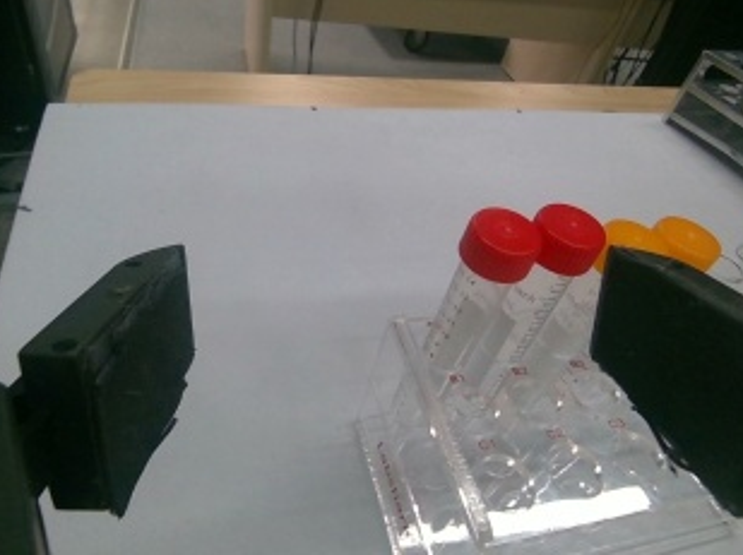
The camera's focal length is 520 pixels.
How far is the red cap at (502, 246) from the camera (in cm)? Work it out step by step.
True size ~ 2.0 cm
Endpoints: (466, 228), (533, 261)
Apparent size = sqrt((533 - 466)**2 + (261 - 228)**2) = 75 px
Depth = focal length * true size / apparent size = 520 * 2.0 / 75 = 13.9 cm
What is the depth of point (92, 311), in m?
0.072
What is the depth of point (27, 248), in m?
0.282
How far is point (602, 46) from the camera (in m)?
1.711
